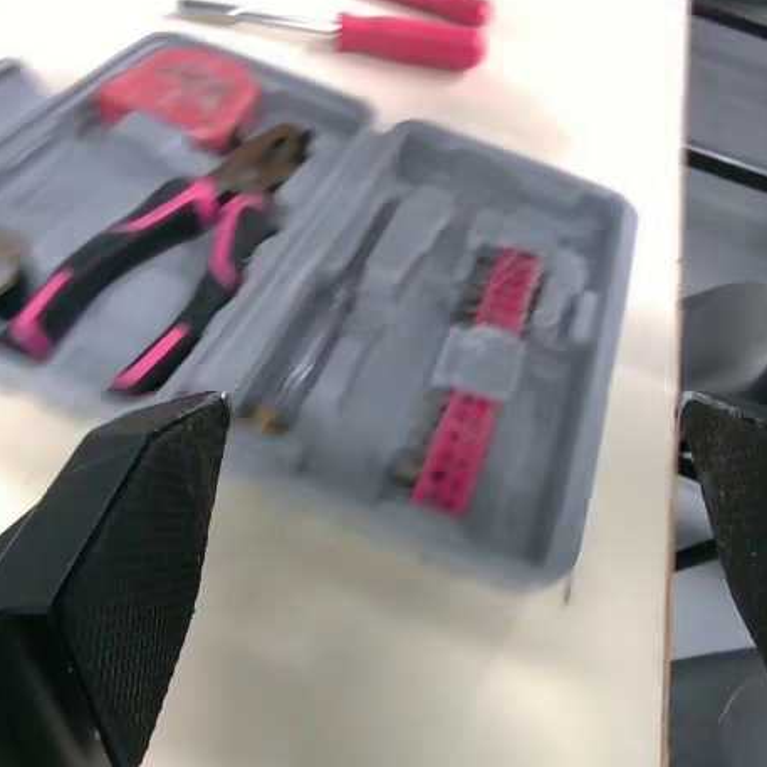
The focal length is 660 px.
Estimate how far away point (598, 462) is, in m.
0.23
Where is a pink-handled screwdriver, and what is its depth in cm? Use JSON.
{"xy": [427, 44], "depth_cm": 37.0}
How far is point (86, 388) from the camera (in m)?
0.20
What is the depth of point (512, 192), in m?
0.30
